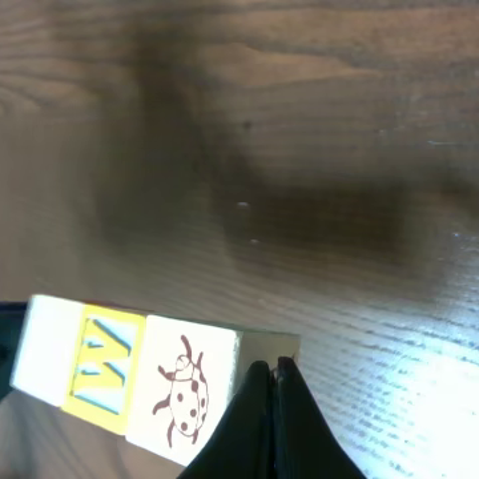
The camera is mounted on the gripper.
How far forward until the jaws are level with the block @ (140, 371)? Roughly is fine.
That'd be 1cm.

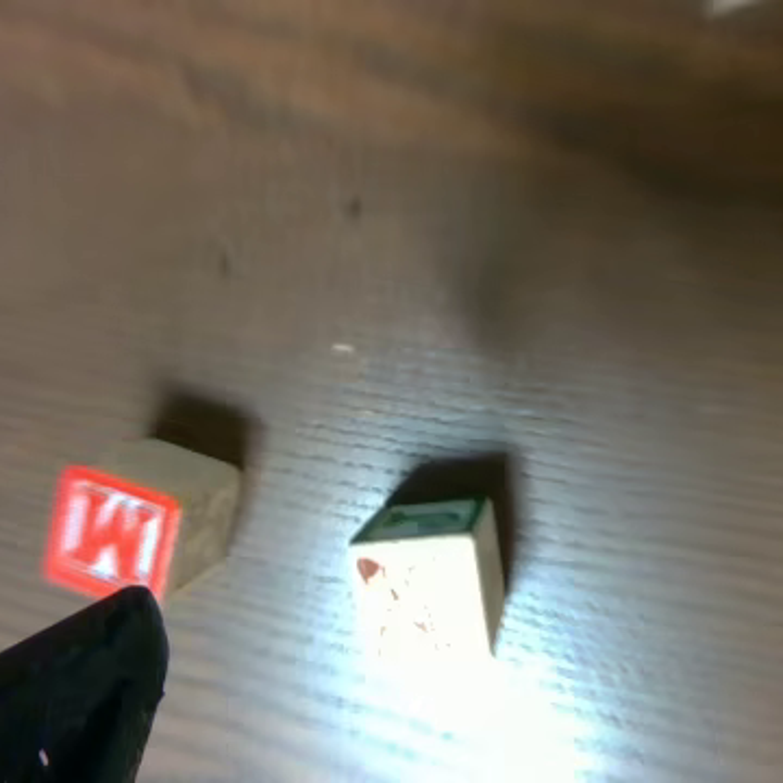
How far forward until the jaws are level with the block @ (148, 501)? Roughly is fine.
That'd be 6cm.

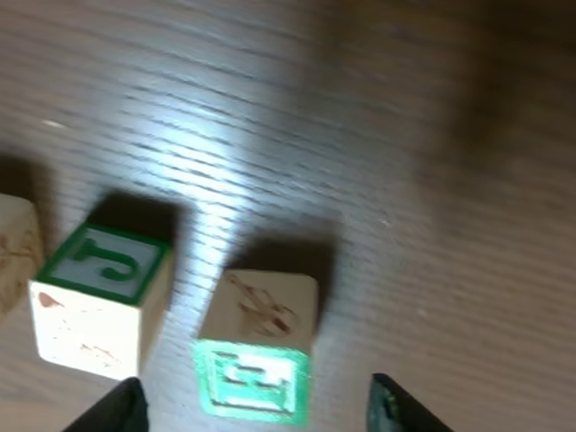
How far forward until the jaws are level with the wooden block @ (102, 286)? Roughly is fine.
That'd be 3cm.

